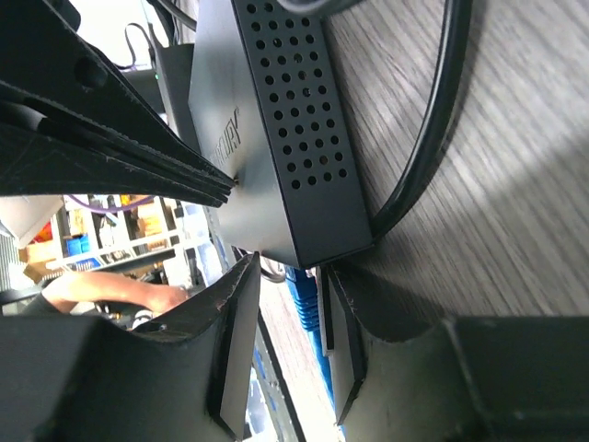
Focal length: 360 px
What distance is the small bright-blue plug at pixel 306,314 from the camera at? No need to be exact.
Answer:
about 146 millimeters
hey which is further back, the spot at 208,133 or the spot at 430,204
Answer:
the spot at 208,133
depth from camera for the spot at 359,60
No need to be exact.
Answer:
about 99 millimeters
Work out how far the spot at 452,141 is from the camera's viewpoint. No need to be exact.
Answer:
about 77 millimeters
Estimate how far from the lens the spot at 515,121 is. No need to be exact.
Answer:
about 62 millimeters
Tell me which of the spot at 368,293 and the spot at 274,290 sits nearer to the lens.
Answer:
the spot at 368,293
